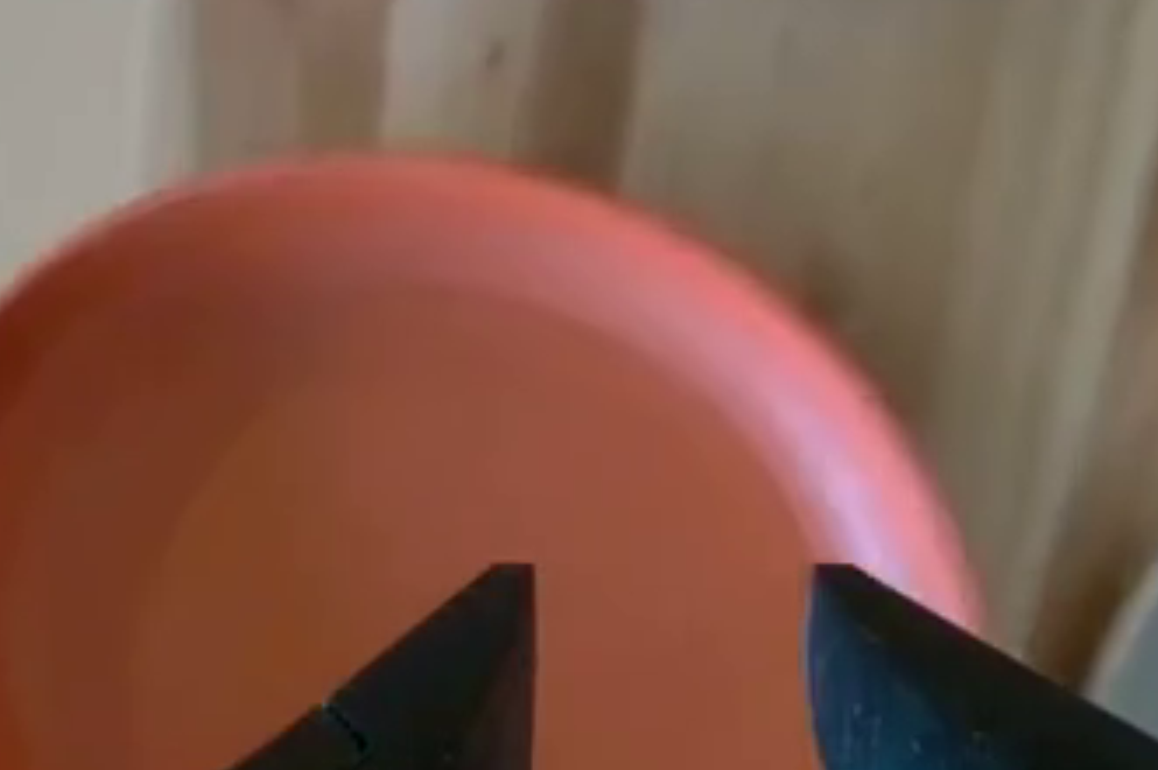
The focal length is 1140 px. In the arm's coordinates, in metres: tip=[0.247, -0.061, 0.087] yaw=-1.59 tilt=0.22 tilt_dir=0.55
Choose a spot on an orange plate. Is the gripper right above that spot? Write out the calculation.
Orange plate: pixel (362, 512)
Where the gripper would land: (704, 446)
Error right in the picture ≈ -0.065 m
Error up in the picture ≈ -0.015 m
Picture right, in the arm's axes = (cos(yaw), sin(yaw)) = (cos(-1.59), sin(-1.59)) = (-0.019, -1.000)
Picture up, in the arm's axes = (-sin(yaw), cos(yaw)) = (1.000, -0.019)
Move = error right × picture right + error up × picture up = -0.065 × (-0.019, -1.000) + (-0.015) × (1.000, -0.019) = (-0.014, 0.065) m
Goal = tip + move = (0.247, -0.061) + (-0.014, 0.065) = (0.233, 0.004) m
Distance to move = √((-0.014)² + 0.065²) = 0.066 m
Lined up (within 0.02 m)? 0.066 ≥ 0.02, so no
